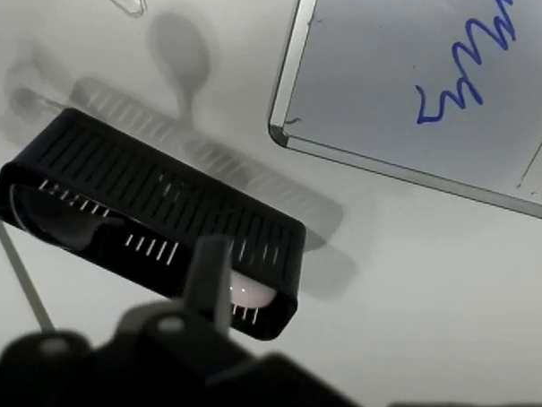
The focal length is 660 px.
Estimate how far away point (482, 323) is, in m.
0.671
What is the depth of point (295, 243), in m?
0.603
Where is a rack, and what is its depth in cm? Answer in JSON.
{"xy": [151, 181], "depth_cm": 57.0}
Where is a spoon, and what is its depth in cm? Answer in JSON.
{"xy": [61, 218], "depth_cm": 48.0}
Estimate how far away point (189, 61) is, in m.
0.566
